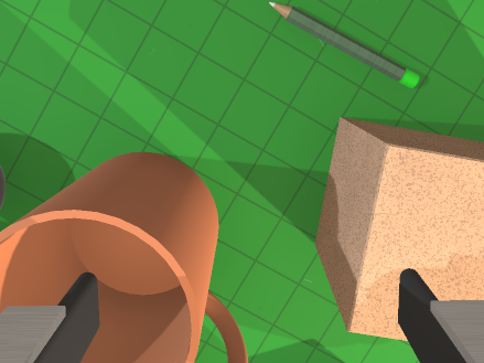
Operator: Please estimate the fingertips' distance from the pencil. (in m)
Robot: About 0.151 meters.
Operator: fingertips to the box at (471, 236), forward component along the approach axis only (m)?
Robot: About 0.019 meters.
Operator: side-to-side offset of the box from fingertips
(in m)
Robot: Right 0.088 meters.
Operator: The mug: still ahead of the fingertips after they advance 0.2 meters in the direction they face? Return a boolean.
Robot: False
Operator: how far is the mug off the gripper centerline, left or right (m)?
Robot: Left 0.075 meters.
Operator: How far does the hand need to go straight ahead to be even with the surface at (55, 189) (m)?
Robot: About 0.113 meters.
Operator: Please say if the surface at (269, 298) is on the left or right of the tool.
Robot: Right.
